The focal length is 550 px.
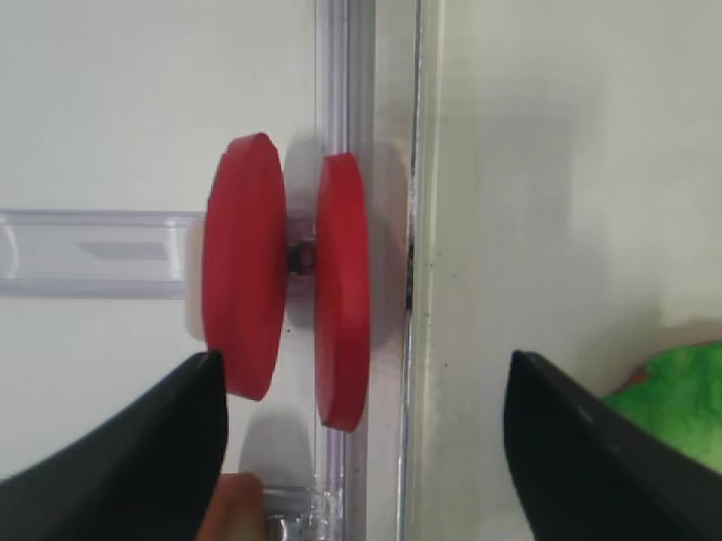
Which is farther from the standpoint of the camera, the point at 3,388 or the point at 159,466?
the point at 3,388

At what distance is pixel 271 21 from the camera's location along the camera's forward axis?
0.207 m

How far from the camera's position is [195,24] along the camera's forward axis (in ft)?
0.682

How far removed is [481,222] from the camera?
214mm

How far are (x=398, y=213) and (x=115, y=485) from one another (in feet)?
0.512

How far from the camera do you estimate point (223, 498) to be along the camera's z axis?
179 mm

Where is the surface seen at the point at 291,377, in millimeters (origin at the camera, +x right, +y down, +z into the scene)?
(-29, 54, 226)

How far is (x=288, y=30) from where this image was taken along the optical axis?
207 mm

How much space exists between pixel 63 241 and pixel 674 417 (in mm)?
240

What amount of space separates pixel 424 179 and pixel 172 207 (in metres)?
0.099

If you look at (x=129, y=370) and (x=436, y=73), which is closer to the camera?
(x=436, y=73)

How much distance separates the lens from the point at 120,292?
22.2 centimetres

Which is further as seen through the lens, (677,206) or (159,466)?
(677,206)

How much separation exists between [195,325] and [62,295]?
5.5 centimetres

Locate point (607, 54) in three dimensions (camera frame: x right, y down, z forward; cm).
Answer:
(9.0, -7.0, 20.4)

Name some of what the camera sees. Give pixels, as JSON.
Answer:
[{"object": "clear rack", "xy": [91, 254]}]

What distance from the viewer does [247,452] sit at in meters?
0.231

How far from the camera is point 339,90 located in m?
0.208
